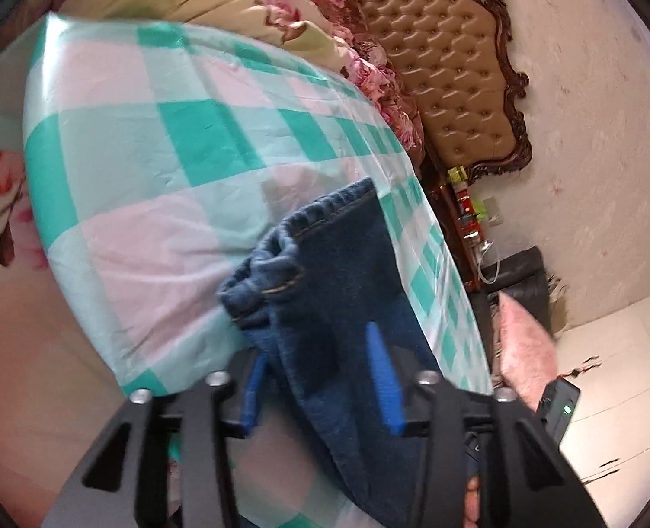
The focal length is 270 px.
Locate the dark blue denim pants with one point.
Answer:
(337, 305)

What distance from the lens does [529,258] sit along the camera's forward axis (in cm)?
120.9

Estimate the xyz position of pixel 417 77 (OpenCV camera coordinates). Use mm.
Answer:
(505, -1008, 1111)

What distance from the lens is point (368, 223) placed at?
169 mm

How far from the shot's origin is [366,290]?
0.16 meters

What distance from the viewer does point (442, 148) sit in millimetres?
1245

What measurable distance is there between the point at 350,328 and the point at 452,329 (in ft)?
1.19

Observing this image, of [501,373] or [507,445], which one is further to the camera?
[501,373]

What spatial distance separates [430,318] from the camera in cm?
34.0

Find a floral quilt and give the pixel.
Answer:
[221, 16]

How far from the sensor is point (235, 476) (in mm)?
83

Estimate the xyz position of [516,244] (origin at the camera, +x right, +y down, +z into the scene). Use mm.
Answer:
(1200, -122, 1346)

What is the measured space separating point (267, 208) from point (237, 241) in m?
0.03

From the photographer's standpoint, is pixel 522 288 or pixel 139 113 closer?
pixel 139 113

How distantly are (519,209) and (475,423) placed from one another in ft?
5.50

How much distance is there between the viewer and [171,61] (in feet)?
0.36

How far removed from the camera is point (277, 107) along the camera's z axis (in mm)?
193

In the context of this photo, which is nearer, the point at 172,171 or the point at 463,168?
the point at 172,171

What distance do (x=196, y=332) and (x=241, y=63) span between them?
0.729 ft
